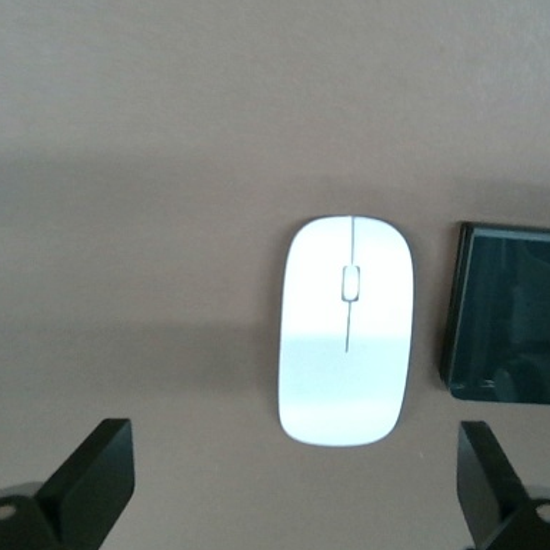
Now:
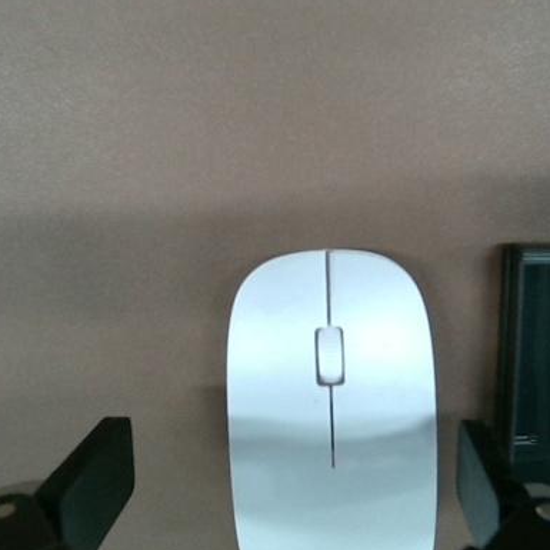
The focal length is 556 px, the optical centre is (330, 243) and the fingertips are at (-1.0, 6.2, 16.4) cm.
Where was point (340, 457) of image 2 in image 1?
[351, 347]
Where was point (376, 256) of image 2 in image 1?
[383, 223]
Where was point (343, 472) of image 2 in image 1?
[352, 356]
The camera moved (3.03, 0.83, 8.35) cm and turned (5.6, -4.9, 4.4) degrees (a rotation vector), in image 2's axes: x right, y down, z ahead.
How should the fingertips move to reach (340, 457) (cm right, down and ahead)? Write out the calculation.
Same point in image 1: (351, 347)
Lens distortion: small
With the camera's turn undone = (351, 347) rotated by (-5.6, 4.9, -4.4) degrees = (410, 402)
Shift in x = 410 - 340 = 70 px
Pixels from centre = 410 - 330 = 80 px
Depth = (focal length * move right - pixels from centre * move ahead) / shift = (556 * 3.03 - 80 * 8.35) / 70 = (1684.68 - 668) / 70 = 1016.68 / 70 = 14.5 cm
Right of the camera = (x - centre x) * depth / focal length = (340 - 330) * 14.5 / 556 = 0.3 cm
Down from the camera = (y - centre y) * depth / focal length = (457 - 243) * 14.5 / 556 = 5.6 cm
From the fingertips = (right, down, depth) - fingertips = (0.3, 5.6, 14.5) - (-1.0, 6.2, 16.4) = (1.3, -0.6, -1.9) cm
Between the fingers? yes
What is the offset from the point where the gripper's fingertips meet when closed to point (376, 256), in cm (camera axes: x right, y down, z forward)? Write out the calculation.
Same point in image 1: (383, 223)
Lens distortion: small
With the camera's turn undone = (383, 223) rotated by (-5.6, 4.9, -4.4) degrees = (432, 272)
Shift in x = 432 - 376 = 56 px
Pixels from centre = 432 - 330 = 102 px
Depth = (focal length * move right - pixels from centre * move ahead) / shift = (556 * 3.03 - 102 * 8.35) / 56 = (1684.68 - 851.7) / 56 = 832.98 / 56 = 14.9 cm
Right of the camera = (x - centre x) * depth / focal length = (376 - 330) * 14.9 / 556 = 1.2 cm
Down from the camera = (y - centre y) * depth / focal length = (256 - 243) * 14.9 / 556 = 0.3 cm
From the fingertips = (right, down, depth) - fingertips = (1.2, 0.3, 14.9) - (-1.0, 6.2, 16.4) = (2.2, -5.9, -1.5) cm
Between the fingers? no
